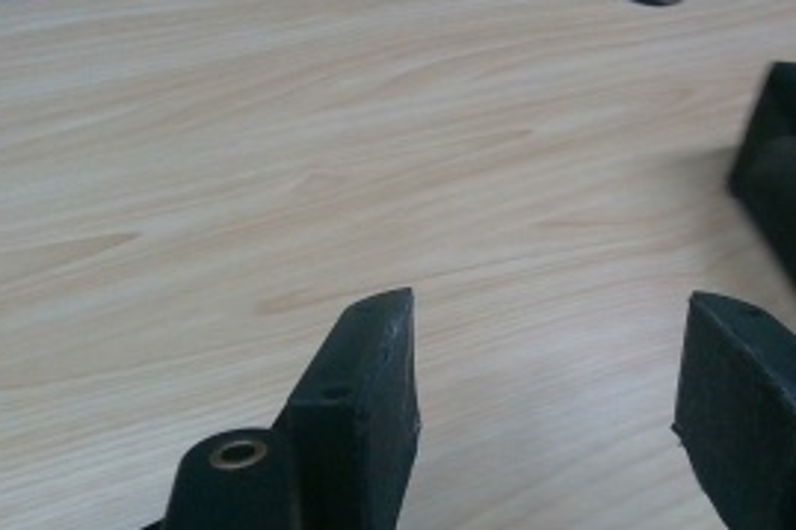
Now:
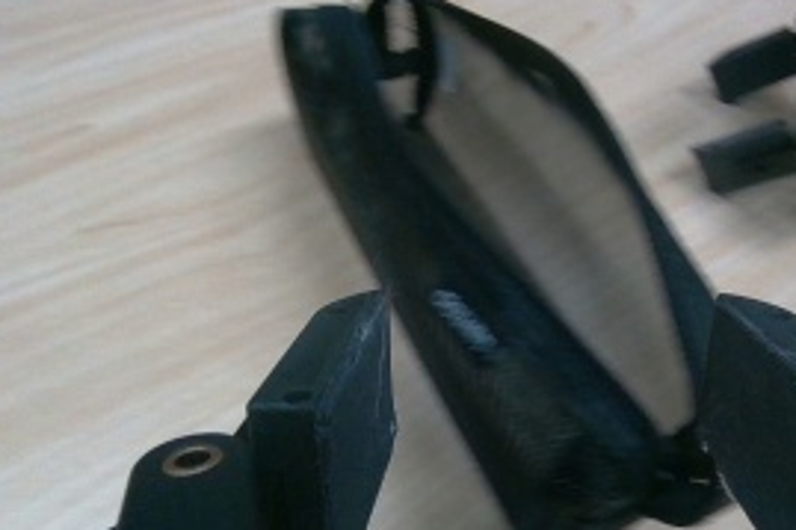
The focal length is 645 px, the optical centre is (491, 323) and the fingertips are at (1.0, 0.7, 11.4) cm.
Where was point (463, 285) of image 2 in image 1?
out of view
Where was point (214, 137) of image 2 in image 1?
[638, 159]
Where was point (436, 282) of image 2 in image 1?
out of view
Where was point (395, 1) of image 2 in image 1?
out of view
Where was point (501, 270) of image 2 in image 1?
out of view
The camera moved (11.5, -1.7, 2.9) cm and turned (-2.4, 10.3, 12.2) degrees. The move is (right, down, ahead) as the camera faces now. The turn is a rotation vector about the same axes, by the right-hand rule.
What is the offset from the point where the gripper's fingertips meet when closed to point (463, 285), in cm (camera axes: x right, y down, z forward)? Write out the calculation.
Same point in image 1: out of view, so can't triangulate
Depth by eye ≈ 16.5 cm
Right of the camera = (x - centre x) * depth / focal length = (463 - 491) * 16.5 / 645 = -0.7 cm
Down from the camera = (y - centre y) * depth / focal length = (285 - 323) * 16.5 / 645 = -1.0 cm
Offset = (right, down, depth) - fingertips = (-0.7, -1.0, 16.5) - (1.0, 0.7, 11.4) = (-1.7, -1.7, 5.1) cm
Would the fingertips close on that exact spot? no
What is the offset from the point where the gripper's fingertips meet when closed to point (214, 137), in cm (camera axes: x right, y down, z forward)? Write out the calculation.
Same point in image 1: (638, 159)
Lens distortion: small
With the camera's turn undone = (638, 159) rotated by (2.4, -10.3, -12.2) degrees = (481, 118)
Shift in x = 481 - 214 = 267 px
Pixels from centre = 481 - 491 = -10 px
Depth = (focal length * move right - pixels from centre * move ahead) / shift = (645 * 11.5 - (-10) * 2.9) / 267 = (7417.5 - (-29)) / 267 = 7446.5 / 267 = 27.9 cm
Right of the camera = (x - centre x) * depth / focal length = (214 - 491) * 27.9 / 645 = -12.0 cm
Down from the camera = (y - centre y) * depth / focal length = (137 - 323) * 27.9 / 645 = -8.0 cm
Offset = (right, down, depth) - fingertips = (-12.0, -8.0, 27.9) - (1.0, 0.7, 11.4) = (-13.0, -8.7, 16.5) cm
Would the fingertips close on that exact spot? no
